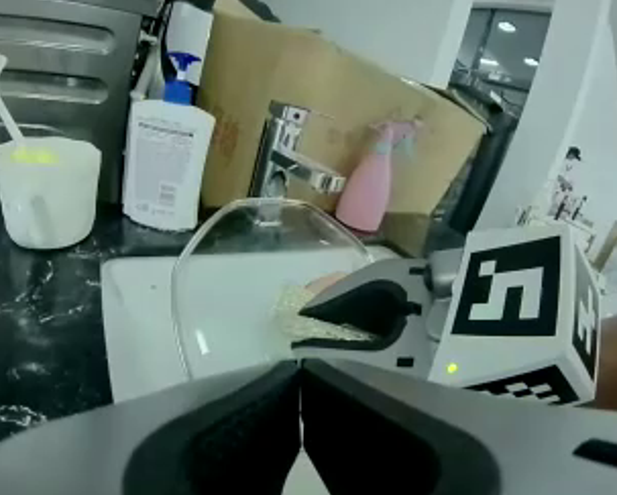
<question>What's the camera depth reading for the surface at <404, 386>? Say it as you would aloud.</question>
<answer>nine centimetres</answer>
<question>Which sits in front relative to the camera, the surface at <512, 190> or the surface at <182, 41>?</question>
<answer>the surface at <182, 41></answer>
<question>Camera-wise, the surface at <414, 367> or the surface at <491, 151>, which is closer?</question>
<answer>the surface at <414, 367></answer>
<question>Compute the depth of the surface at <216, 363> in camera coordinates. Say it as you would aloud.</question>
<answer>twenty-nine centimetres</answer>
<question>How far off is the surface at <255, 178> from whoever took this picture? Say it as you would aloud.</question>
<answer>forty-two centimetres</answer>
